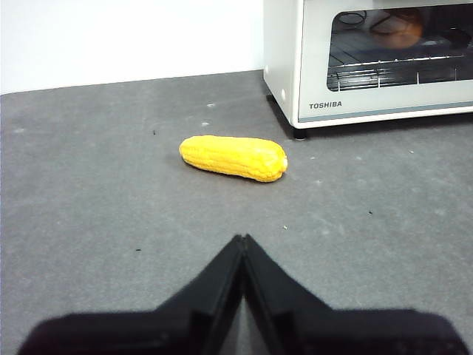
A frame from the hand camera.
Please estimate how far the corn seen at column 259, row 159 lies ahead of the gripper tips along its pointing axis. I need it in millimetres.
230 millimetres.
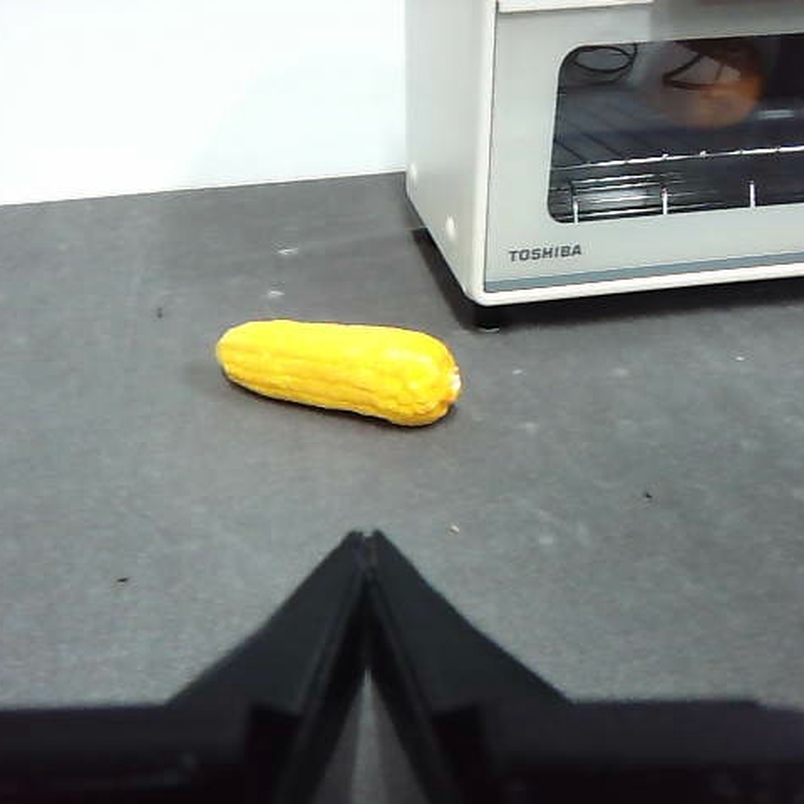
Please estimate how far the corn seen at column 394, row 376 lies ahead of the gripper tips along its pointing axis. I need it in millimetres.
230 millimetres.
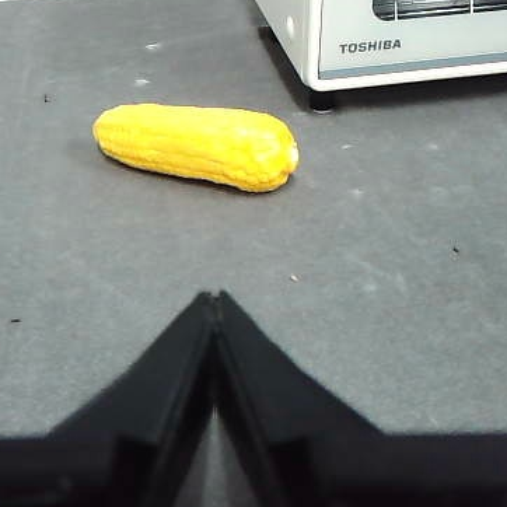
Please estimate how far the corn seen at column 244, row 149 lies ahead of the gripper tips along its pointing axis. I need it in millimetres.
230 millimetres.
